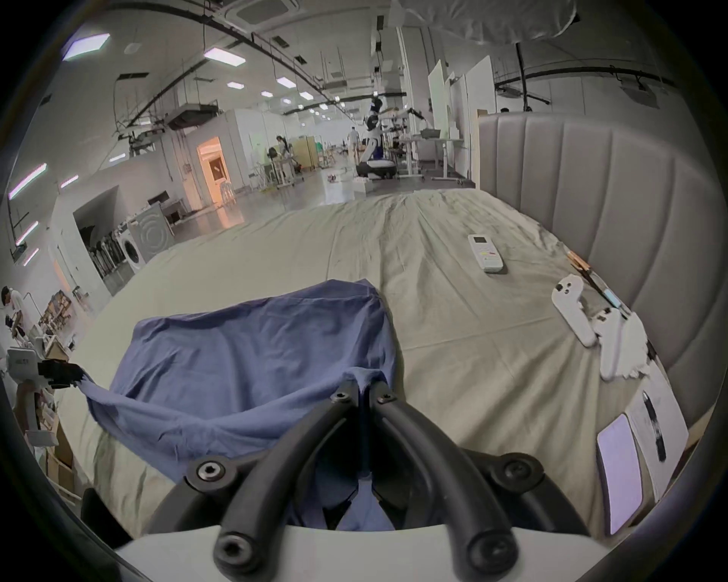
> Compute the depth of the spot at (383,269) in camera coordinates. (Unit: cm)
42.6 centimeters
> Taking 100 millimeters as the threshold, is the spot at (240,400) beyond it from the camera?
Yes
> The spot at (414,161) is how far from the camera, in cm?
409.4 centimeters
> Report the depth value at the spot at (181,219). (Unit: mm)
5052 millimeters
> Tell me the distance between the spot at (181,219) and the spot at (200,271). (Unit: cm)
733.9 centimeters
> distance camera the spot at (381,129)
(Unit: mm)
3096 millimeters
